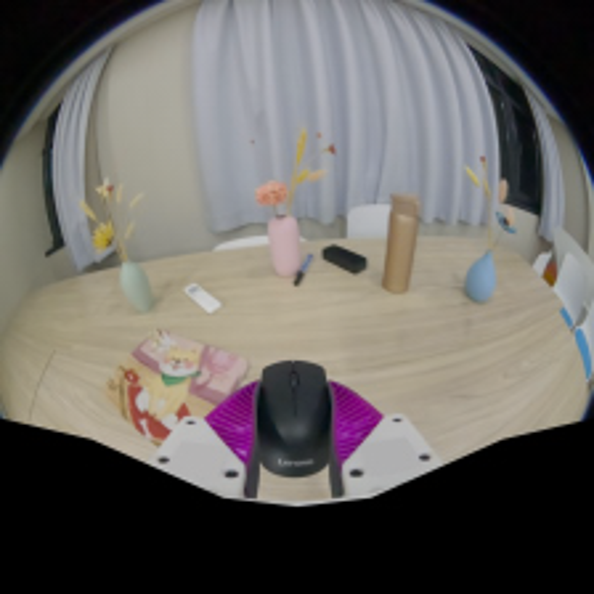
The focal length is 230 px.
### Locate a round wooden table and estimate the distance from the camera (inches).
(372, 332), 16 in

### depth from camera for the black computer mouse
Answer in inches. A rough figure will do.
The black computer mouse sits about 4 in away.

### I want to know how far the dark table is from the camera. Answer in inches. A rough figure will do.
No dark table in view, so I can't say.

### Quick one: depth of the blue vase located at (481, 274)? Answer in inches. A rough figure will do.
I'd estimate 15 in.

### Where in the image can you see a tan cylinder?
(401, 245)

